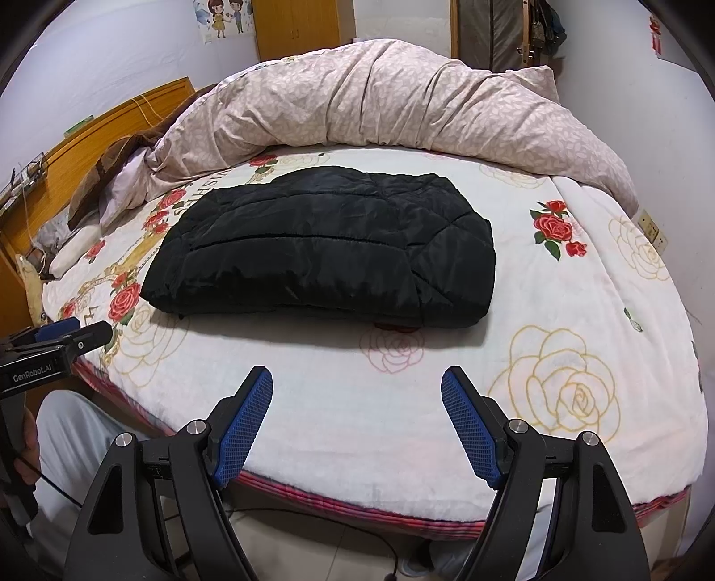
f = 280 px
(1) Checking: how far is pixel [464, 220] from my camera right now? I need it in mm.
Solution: Roughly 319 mm from the viewpoint.
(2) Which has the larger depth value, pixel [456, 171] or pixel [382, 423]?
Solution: The farther one is pixel [456, 171].
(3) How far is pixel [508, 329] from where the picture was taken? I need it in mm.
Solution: Looks like 303 mm.
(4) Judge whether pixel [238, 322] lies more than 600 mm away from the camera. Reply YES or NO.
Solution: NO.
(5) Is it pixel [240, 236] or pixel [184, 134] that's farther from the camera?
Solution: My answer is pixel [184, 134].
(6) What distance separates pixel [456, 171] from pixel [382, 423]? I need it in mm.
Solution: Roughly 583 mm in a straight line.
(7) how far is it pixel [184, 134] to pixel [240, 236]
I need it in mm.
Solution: roughly 705 mm
